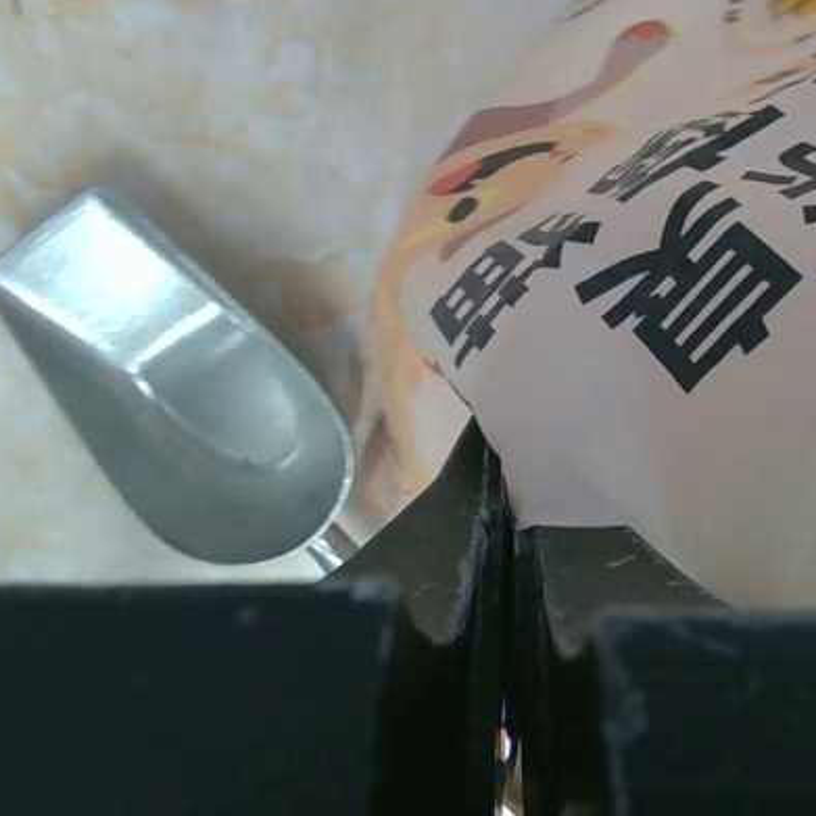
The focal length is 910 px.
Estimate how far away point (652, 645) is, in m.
0.04
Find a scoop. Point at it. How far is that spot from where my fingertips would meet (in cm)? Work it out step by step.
Where the fingertips would meet: at (513, 433), depth ~ 14.9 cm
Scoop: at (207, 420), depth ~ 34.1 cm
Ahead = object depth - fingertip depth = 34.1 - 14.9 = 19.2 cm
Right of the fingertips ~ -11.6 cm
Down from the fingertips ~ 2.1 cm
Straight-line distance = sqrt(ahead**2 + right**2 + down**2) = sqrt(19.2**2 + (-11.6)**2 + 2.1**2) = 22.5 cm
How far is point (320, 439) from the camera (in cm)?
34.6
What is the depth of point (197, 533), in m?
0.32
